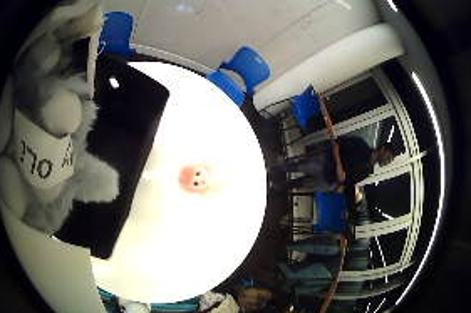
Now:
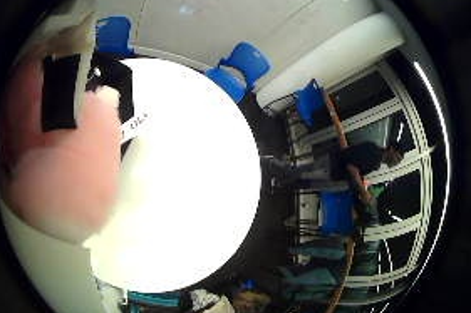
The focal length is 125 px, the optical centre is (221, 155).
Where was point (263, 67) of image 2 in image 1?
[264, 72]
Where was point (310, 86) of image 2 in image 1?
[308, 91]
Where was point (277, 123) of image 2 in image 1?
[273, 125]
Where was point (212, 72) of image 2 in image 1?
[212, 75]
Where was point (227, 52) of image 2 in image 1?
[228, 56]
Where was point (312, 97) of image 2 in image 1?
[309, 102]
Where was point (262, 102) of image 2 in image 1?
[259, 106]
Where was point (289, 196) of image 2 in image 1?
[283, 196]
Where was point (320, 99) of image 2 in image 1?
[316, 104]
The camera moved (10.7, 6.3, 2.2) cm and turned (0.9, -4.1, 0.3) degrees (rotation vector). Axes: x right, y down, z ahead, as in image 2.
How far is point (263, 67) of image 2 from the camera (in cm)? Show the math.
Same point in image 1: (264, 72)
Lens distortion: too large to triangulate
Depth by eye ≈ 111.2 cm
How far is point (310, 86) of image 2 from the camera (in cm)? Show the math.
Same point in image 1: (308, 91)
Lens distortion: too large to triangulate
Depth by eye ≈ 118.3 cm
